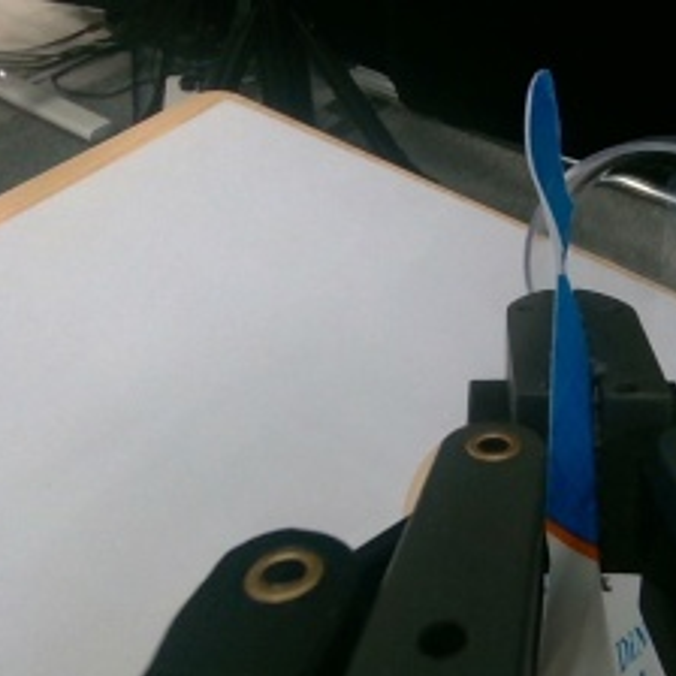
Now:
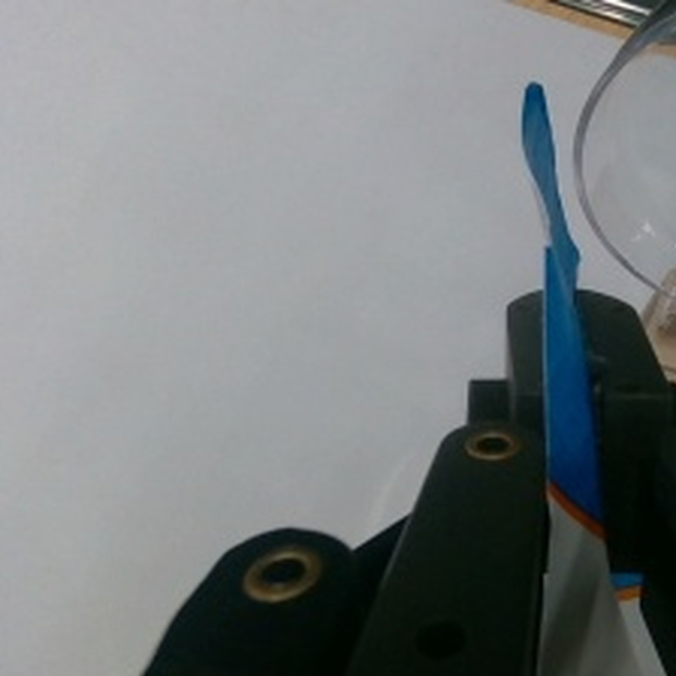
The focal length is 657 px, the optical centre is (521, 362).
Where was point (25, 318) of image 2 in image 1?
[67, 370]
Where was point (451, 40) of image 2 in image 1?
[464, 240]
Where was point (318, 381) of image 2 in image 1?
[295, 460]
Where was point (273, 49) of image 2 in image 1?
[328, 223]
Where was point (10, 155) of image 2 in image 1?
[103, 256]
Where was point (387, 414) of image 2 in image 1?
[348, 497]
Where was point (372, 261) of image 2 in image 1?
[366, 378]
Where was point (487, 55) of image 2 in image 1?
[489, 255]
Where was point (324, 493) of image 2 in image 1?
hidden
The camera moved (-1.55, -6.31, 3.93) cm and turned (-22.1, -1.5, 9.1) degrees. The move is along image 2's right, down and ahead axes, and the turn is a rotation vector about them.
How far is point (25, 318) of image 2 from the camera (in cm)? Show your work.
In image 1: (67, 370)
Lens distortion: small
Without the rotation = (67, 370) rotated by (22.1, 1.5, -9.1) degrees = (57, 184)
Shift in y = 184 - 318 = -134 px
Pixels from centre = 184 - 362 = -178 px
Depth = (focal length * move down - pixels from centre * move ahead) / shift = (657 * (-6.31) - (-178) * 3.93) / (-134) = (-4145.67 - (-699.54)) / (-134) = -3446.13 / (-134) = 25.7 cm
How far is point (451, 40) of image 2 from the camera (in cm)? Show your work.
In image 1: (464, 240)
Lens distortion: small
Without the rotation = (464, 240) rotated by (22.1, 1.5, -9.1) degrees = (430, -45)
Shift in y = -45 - 40 = -85 px
Pixels from centre = -45 - 362 = -407 px
Depth = (focal length * move down - pixels from centre * move ahead) / shift = (657 * (-6.31) - (-407) * 3.93) / (-85) = (-4145.67 - (-1599.51)) / (-85) = -2546.16 / (-85) = 30.0 cm
